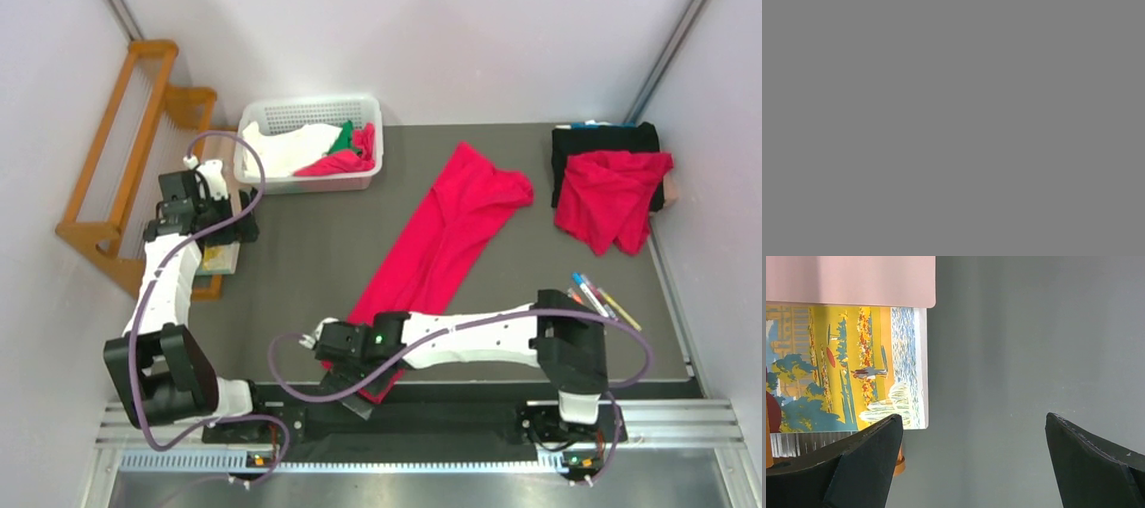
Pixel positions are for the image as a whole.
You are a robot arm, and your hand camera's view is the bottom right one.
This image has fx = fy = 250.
The horizontal offset in the image from the tool tip to the flat yellow-and-blue illustrated card near (848, 366) is 116 mm to the left.
From the lens, the flat yellow-and-blue illustrated card near (848, 366) is about 228 mm away.
